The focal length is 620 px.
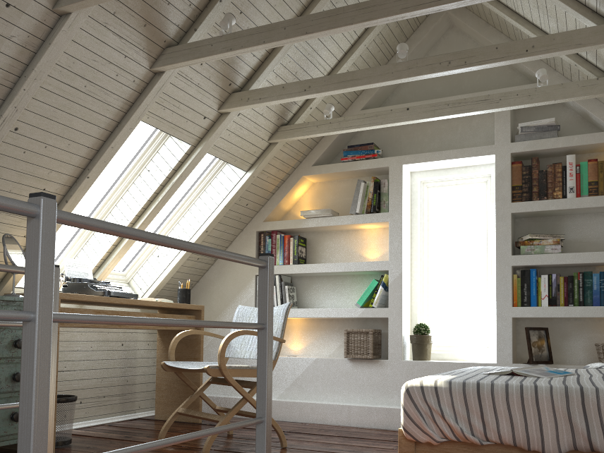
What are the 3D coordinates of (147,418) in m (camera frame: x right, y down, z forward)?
(-1.09, 1.36, 4.26)

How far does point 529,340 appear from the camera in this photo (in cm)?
369

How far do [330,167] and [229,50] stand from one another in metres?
1.75

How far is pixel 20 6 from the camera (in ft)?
8.06

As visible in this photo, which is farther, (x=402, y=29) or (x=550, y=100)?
(x=402, y=29)

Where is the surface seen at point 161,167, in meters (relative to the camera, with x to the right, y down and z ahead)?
(-0.83, -0.35, 3.74)

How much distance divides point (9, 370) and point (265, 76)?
6.79 feet

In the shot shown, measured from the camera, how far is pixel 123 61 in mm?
2952

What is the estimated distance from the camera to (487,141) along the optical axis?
428 centimetres

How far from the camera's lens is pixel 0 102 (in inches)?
105

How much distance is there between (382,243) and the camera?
14.7ft

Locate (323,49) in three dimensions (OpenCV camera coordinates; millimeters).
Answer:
(128, -1059, 3883)

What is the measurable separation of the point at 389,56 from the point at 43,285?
3.80m

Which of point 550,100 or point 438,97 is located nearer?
point 550,100

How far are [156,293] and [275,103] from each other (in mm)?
1769

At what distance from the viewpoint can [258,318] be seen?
166 centimetres

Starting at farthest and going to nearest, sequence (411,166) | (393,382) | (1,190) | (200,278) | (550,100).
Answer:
(200,278), (411,166), (393,382), (550,100), (1,190)

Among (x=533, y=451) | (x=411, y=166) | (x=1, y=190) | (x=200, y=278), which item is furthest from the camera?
(x=200, y=278)

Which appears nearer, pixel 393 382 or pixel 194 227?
pixel 393 382

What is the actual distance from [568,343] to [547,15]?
6.28 ft

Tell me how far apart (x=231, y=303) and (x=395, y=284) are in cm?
130

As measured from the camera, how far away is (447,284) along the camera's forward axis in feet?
14.4

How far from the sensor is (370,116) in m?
3.87
